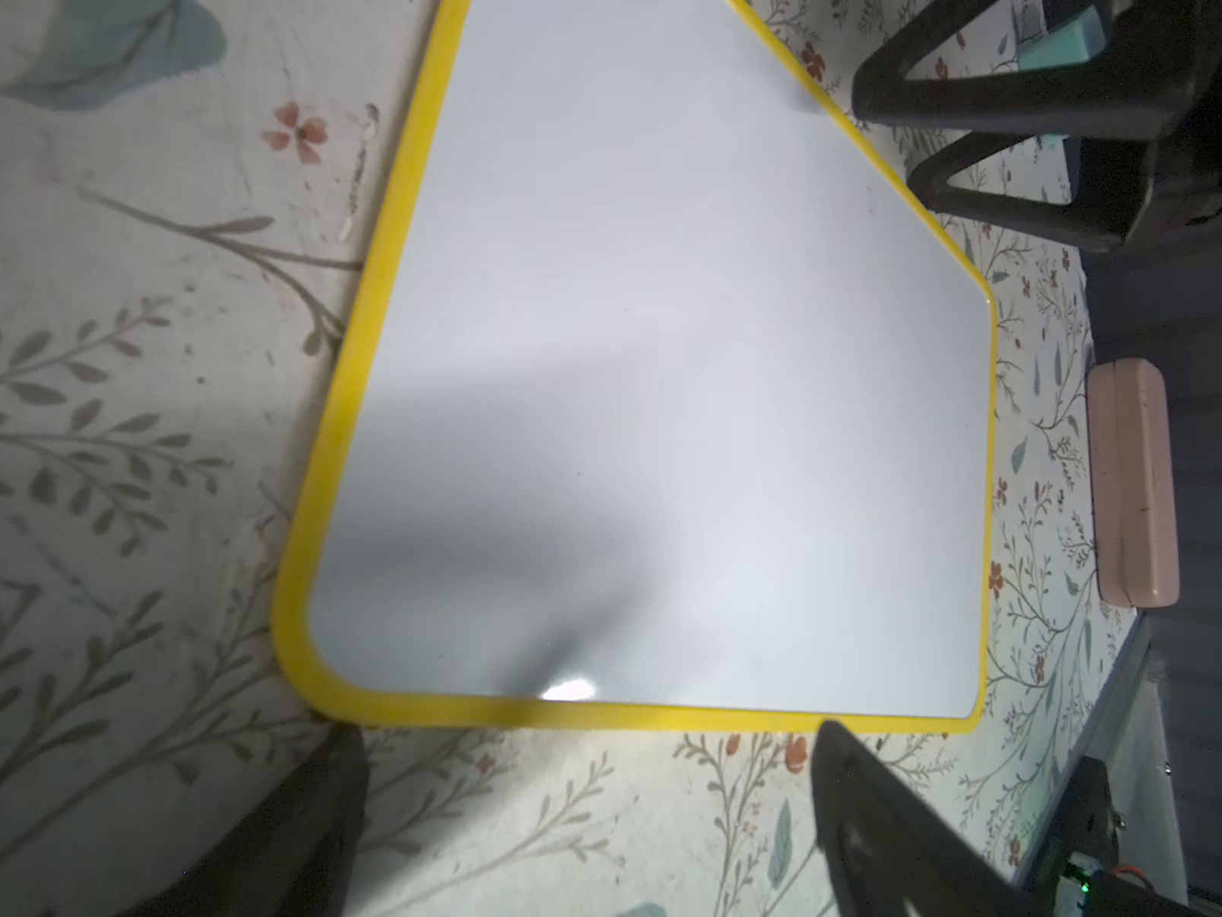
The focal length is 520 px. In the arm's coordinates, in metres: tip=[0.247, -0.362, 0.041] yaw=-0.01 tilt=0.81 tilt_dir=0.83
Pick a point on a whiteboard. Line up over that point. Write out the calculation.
Whiteboard: pixel (643, 501)
Spot straight below the gripper: (518, 707)
Offset right in the image ≈ 0.034 m
Offset up in the image ≈ 0.044 m
Image right, in the arm's axes = (cos(yaw), sin(yaw)) = (cos(-0.01), sin(-0.01)) = (1.000, -0.010)
Image up, in the arm's axes = (-sin(yaw), cos(yaw)) = (0.010, 1.000)
Move = offset right × image right + offset up × image up = 0.034 × (1.000, -0.010) + 0.044 × (0.010, 1.000) = (0.034, 0.044) m
New position = tip + move = (0.247, -0.362) + (0.034, 0.044) = (0.281, -0.318) m
Length of the move = √(0.034² + 0.044²) = 0.056 m
Lined up before moving (within 0.02 m)? 0.056 ≥ 0.02, so no
